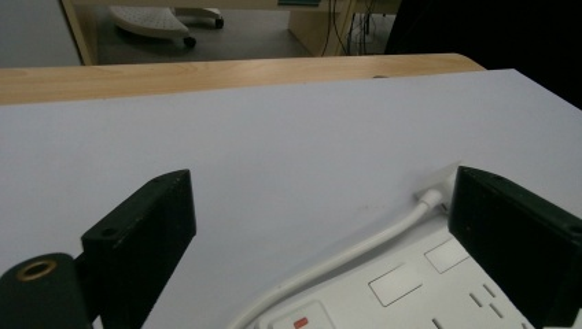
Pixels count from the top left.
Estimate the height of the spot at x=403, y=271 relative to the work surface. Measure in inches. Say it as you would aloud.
One inch

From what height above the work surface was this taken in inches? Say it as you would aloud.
Seven inches

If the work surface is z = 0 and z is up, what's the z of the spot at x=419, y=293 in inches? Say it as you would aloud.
One inch

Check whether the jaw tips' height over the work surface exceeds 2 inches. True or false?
True

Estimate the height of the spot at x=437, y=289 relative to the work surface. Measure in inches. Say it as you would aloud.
One inch

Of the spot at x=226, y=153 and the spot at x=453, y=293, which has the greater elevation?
The spot at x=453, y=293

